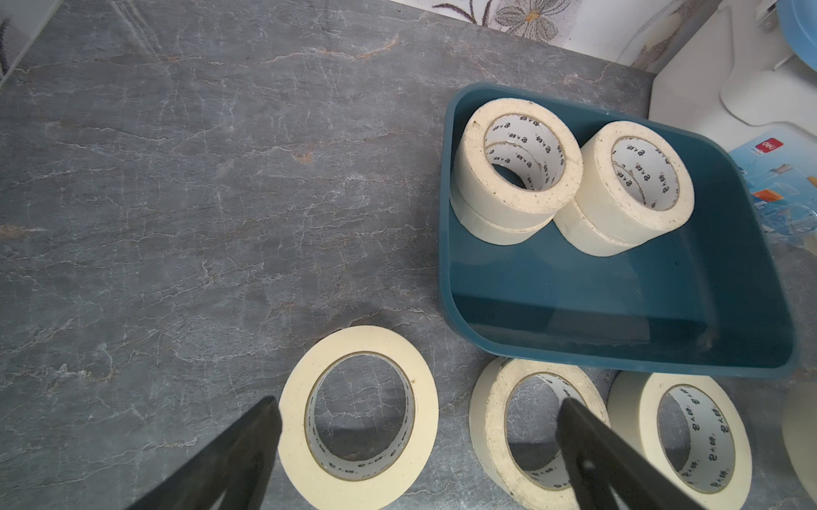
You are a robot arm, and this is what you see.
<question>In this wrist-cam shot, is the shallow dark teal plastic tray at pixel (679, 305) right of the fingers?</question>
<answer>Yep</answer>
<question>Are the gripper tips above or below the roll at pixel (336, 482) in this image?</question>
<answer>The gripper tips appear above the roll at pixel (336, 482) in the image.</answer>
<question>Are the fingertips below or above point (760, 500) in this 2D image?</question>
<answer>The fingertips appear above point (760, 500) in the 2D image.</answer>
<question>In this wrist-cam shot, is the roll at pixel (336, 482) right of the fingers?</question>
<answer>Nope</answer>
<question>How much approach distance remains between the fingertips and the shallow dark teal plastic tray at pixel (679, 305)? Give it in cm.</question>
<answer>Close to 20.6 cm.</answer>
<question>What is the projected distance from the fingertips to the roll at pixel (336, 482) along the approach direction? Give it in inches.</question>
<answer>The roll at pixel (336, 482): 1.7 in.</answer>
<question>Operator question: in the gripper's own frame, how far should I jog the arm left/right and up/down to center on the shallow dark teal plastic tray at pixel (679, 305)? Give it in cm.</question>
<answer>Move the gripper 30.5 cm to the right and 11.3 cm down.</answer>
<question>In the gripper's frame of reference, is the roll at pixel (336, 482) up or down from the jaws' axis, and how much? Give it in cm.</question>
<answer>The TCP, moving up or down in the gripper's frame to center on the roll at pixel (336, 482), needs to go 12.9 cm down.</answer>
